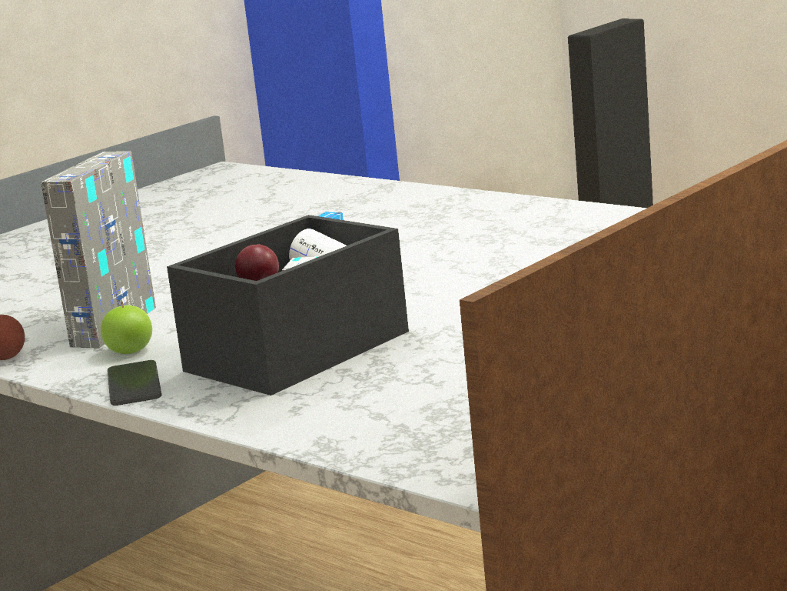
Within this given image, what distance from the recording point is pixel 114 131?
4959 millimetres

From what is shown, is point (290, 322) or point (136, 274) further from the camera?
point (136, 274)

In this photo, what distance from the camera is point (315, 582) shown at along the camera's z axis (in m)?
3.426

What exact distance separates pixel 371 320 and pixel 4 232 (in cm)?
123.2

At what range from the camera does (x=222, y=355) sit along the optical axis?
230.6 cm

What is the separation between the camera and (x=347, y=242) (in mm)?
2476

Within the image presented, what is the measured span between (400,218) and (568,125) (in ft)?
9.376

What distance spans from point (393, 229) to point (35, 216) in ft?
4.081

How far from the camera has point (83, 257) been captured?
248.4 centimetres

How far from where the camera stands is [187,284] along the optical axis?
91.06 inches

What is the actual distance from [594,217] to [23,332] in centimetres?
110.4

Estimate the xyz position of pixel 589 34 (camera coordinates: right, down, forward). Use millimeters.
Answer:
(559, -745, 4433)

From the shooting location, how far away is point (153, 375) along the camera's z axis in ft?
7.740

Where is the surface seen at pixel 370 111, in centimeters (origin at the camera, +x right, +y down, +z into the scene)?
(-7.2, -58.4, 492.4)

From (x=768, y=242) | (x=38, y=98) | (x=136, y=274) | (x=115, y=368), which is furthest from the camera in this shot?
(x=38, y=98)

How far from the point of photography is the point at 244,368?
2279 mm

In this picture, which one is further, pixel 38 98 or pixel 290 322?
pixel 38 98
